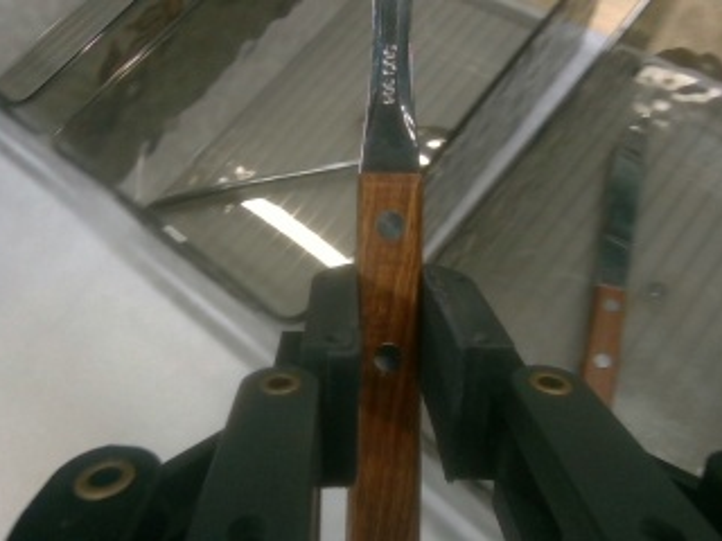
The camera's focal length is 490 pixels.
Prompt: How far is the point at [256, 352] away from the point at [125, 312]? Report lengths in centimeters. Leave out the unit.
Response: 8.0

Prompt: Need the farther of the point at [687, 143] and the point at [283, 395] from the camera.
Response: point at [687, 143]

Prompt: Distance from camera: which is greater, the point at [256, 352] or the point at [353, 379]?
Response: point at [256, 352]

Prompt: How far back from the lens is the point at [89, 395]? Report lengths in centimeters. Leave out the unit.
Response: 24.8

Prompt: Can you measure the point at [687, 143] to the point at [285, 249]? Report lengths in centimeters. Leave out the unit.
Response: 22.5

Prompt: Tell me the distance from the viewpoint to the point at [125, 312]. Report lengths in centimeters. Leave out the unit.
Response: 26.5

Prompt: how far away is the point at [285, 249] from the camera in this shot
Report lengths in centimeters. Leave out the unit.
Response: 26.9

